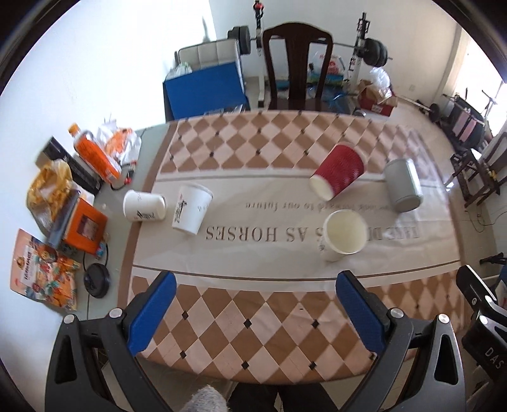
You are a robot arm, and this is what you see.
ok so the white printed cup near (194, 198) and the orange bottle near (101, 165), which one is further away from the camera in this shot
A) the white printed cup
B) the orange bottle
B) the orange bottle
